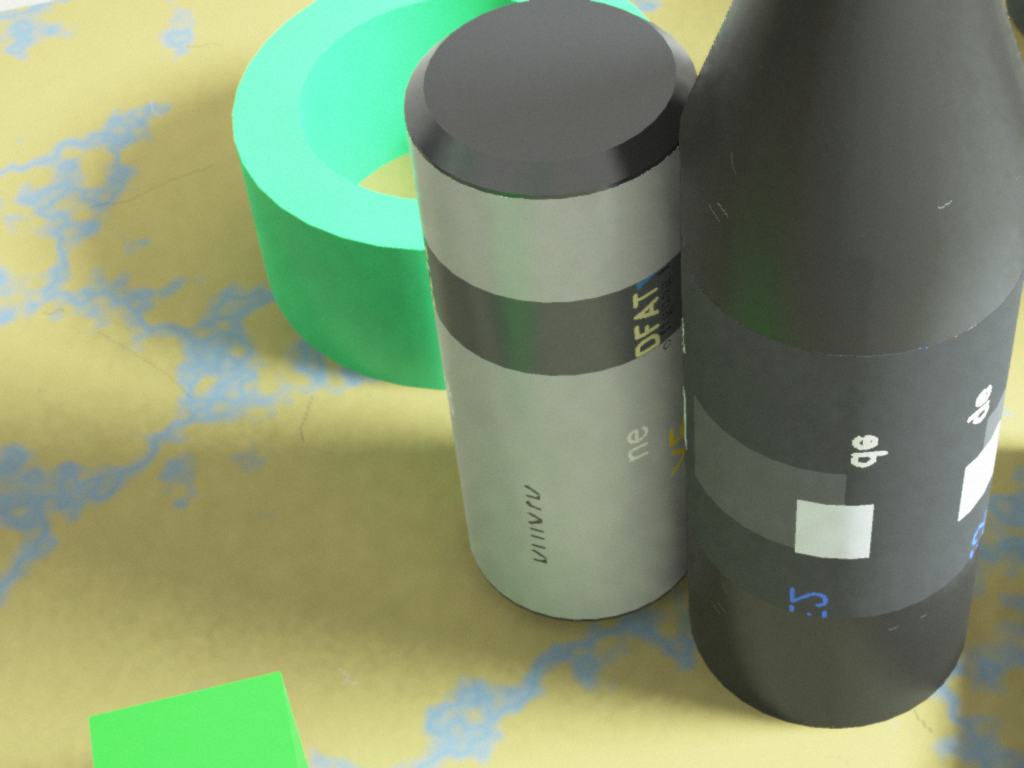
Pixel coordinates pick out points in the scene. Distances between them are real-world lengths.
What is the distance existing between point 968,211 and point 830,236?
0.072ft

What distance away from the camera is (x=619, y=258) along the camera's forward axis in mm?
355

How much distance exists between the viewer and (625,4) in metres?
0.51

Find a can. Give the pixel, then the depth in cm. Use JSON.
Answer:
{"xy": [560, 296], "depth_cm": 35.9}

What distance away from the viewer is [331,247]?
462mm

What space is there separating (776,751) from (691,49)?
22.9cm

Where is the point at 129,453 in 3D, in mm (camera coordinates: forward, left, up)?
(482, 92, -17)

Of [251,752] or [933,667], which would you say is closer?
[251,752]

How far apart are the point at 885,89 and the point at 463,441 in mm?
139

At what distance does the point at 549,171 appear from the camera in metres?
0.34

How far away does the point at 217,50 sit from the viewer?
0.58 meters

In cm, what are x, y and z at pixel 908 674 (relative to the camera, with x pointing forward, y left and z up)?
(40.7, -8.0, -5.9)

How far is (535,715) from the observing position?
42.4 cm

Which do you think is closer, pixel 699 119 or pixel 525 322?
pixel 699 119

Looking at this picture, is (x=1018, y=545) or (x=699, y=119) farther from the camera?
(x=1018, y=545)

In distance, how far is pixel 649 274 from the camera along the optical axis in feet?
1.19

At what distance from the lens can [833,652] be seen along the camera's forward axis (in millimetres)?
396

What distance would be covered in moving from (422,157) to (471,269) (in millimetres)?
23
